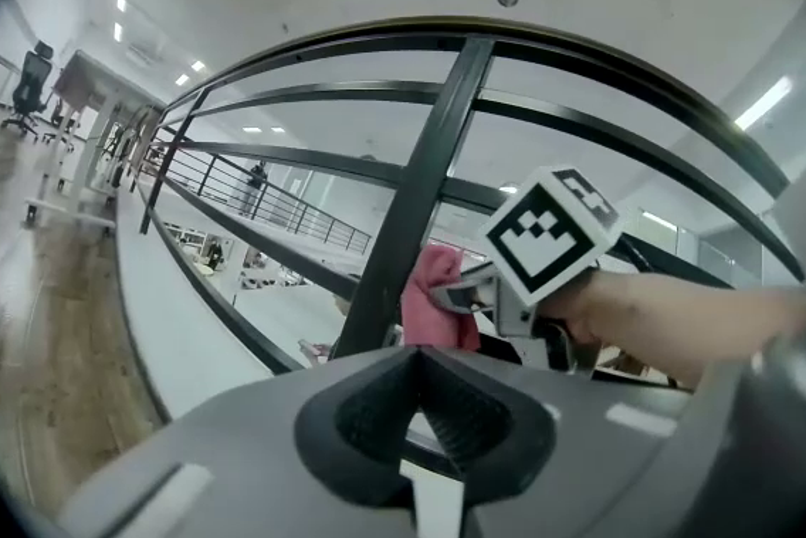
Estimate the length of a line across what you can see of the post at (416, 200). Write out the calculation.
Actual size ≈ 5.2 cm
Edge pixels: (396, 192), (435, 207)
Size in pixels = sqrt((435 - 396)^2 + (207 - 192)^2) = 42 px
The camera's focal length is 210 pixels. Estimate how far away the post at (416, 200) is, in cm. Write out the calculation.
Depth = focal length * actual size / size in pixels = 210 * 5.2 / 42 = 26.0 cm
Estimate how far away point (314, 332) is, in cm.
173.9
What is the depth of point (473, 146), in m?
4.08
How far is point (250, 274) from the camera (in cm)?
382.0
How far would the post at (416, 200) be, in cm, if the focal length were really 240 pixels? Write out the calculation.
Depth = focal length * actual size / size in pixels = 240 * 5.2 / 42 = 29.7 cm
